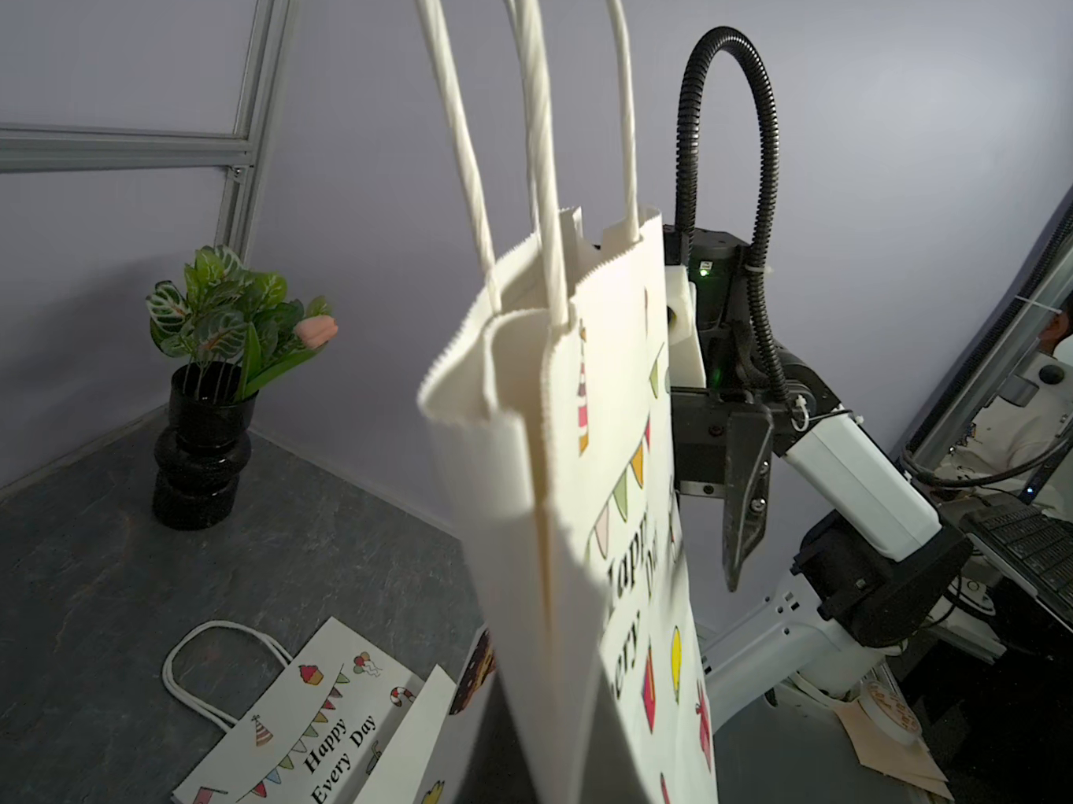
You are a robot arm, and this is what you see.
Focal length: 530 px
### Which direction must the black vase be moved, horizontally, to be centred in the photograph?
Options: right | left
right

### To place the black vase at the bag @ [294, 758], would a person move it down or up in the picture?
Options: up | down
down

### To move the bag @ [294, 758] onto the spot where the potted plant @ [241, 336] is, which way and how far in camera left/right, up/down and forward/back?
Options: 4.5 inches to the right; 14.8 inches down; 4.6 inches forward | 4.5 inches to the left; 14.8 inches up; 4.6 inches forward | 4.5 inches to the left; 14.8 inches down; 4.6 inches forward | 4.5 inches to the right; 14.8 inches up; 4.6 inches forward
4.5 inches to the left; 14.8 inches up; 4.6 inches forward

